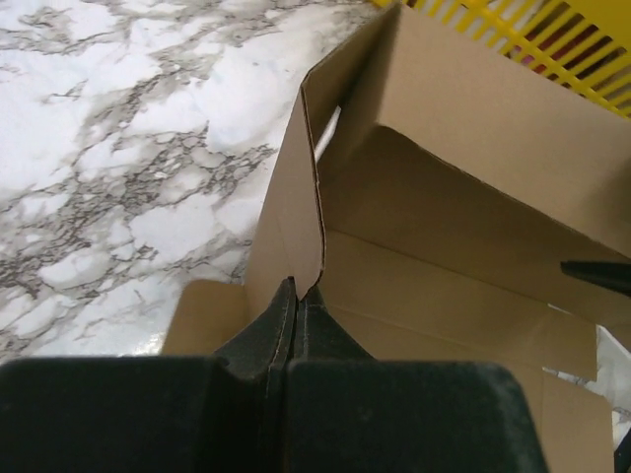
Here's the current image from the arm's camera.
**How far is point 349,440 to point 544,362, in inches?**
14.3in

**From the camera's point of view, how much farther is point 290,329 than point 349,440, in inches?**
2.6in

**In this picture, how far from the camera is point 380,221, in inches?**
9.3in

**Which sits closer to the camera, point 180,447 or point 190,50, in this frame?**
Point 180,447

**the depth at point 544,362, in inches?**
12.8in

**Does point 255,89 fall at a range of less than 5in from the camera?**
No

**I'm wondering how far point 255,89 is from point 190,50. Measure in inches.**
2.4in

